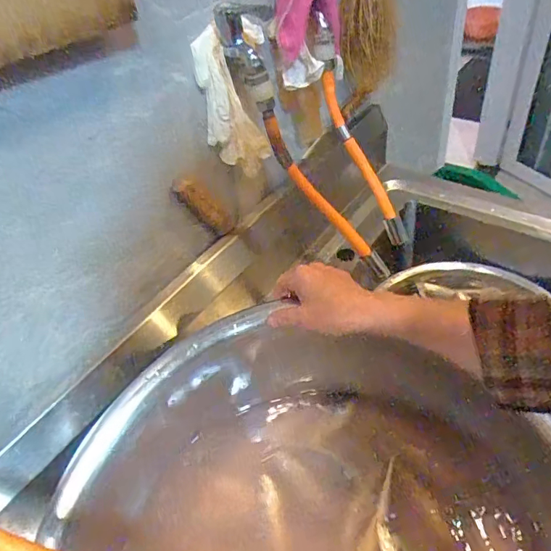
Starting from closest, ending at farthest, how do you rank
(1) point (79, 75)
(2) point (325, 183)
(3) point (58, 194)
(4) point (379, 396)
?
1. (1) point (79, 75)
2. (3) point (58, 194)
3. (4) point (379, 396)
4. (2) point (325, 183)

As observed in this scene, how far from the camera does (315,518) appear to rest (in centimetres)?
52.7

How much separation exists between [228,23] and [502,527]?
1.981ft

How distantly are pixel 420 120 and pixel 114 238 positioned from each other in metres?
0.84

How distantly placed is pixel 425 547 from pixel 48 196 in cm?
52.7

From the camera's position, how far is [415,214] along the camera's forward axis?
85.6 centimetres

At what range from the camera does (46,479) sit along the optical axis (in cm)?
51.2

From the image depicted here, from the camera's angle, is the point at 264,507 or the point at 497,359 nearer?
the point at 497,359

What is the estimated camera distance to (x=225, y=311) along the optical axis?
75.4 cm

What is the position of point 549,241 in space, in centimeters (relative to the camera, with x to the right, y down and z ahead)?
(48.0, -6.0, 78.8)

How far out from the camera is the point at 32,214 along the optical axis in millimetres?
489

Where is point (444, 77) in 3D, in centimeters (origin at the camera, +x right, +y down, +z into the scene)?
(42.0, -49.0, 112.0)

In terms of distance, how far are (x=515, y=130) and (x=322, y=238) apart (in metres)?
1.70

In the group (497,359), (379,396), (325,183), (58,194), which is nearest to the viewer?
(497,359)

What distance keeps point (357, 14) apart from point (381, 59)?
0.16 meters

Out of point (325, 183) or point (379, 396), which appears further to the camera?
point (325, 183)

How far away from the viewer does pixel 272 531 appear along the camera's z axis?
0.53 meters

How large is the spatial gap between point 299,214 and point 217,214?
0.14 meters

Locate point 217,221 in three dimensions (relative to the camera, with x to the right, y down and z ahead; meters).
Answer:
(-0.081, -0.077, 0.659)

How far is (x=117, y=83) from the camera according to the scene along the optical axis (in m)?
0.48

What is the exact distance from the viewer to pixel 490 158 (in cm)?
209.8

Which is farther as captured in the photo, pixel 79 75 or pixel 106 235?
pixel 106 235

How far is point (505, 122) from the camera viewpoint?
2.03m
